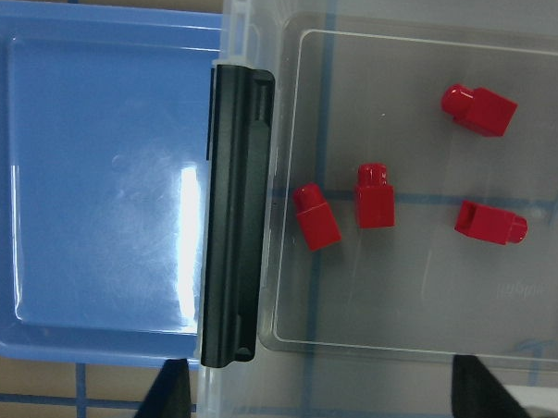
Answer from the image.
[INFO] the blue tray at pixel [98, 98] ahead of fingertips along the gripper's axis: 10.2 inches
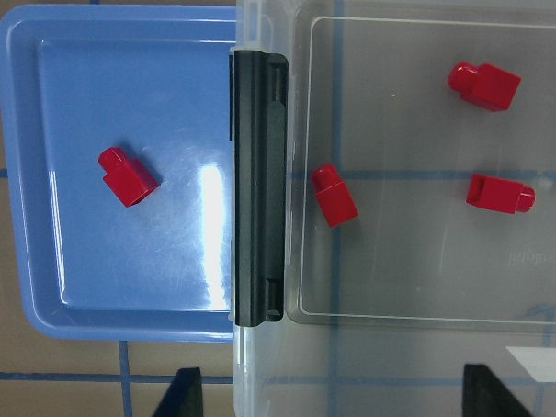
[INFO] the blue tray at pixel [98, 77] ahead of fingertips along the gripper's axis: 11.2 inches
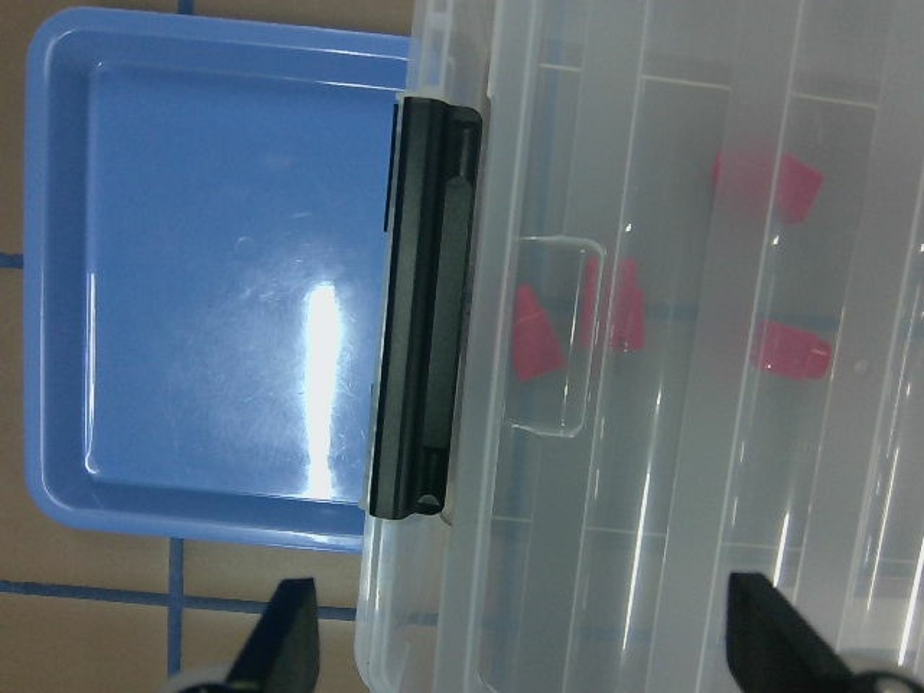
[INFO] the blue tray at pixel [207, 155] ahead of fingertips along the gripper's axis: 11.6 inches
